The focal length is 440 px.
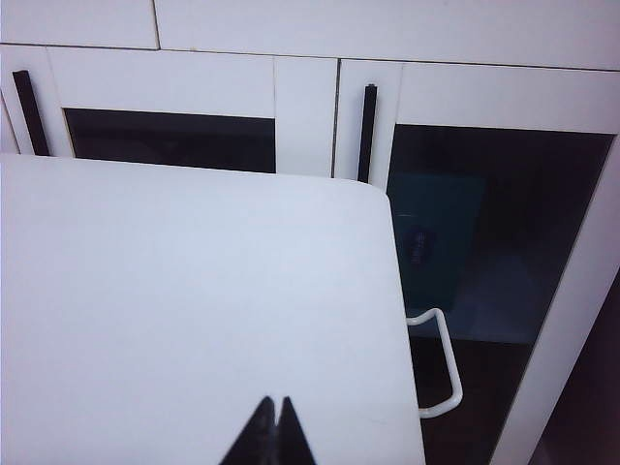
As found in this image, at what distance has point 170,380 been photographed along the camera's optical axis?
23.9 centimetres

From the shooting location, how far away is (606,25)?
454 millimetres

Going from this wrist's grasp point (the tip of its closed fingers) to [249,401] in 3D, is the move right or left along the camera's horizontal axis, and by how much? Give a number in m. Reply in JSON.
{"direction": "left", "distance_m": 0.025}

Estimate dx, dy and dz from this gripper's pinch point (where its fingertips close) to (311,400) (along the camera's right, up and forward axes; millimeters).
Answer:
(7, -52, 136)

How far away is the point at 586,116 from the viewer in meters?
0.500

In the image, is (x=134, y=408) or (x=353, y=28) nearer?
(x=134, y=408)

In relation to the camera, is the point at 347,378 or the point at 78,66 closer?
the point at 347,378

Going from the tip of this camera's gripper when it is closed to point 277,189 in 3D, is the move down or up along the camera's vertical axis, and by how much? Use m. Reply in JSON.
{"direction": "up", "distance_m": 0.081}

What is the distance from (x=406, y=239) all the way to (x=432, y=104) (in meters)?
0.191

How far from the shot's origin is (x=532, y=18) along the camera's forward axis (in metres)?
0.455

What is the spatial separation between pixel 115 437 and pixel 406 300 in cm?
51.6

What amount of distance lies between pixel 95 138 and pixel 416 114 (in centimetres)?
39.2

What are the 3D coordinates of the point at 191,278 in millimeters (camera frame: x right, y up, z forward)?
(-90, -34, 319)

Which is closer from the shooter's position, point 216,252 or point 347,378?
point 347,378

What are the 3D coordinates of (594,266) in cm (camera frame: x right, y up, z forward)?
(37.7, -4.9, 59.9)

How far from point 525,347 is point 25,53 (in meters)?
0.784

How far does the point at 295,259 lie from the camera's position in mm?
346

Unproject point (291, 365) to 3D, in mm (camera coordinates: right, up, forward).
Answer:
(-14, -77, 252)

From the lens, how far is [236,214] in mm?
407

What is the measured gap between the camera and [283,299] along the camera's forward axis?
11.90 inches

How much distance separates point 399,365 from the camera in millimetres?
254

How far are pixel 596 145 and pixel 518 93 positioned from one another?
121 millimetres

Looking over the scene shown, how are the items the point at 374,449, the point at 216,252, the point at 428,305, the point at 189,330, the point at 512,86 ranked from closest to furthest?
1. the point at 374,449
2. the point at 189,330
3. the point at 216,252
4. the point at 512,86
5. the point at 428,305

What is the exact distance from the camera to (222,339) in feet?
0.877

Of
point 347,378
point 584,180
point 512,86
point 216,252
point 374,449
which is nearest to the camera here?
point 374,449

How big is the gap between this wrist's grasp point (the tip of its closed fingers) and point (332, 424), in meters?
0.138

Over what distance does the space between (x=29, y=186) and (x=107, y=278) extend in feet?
0.649
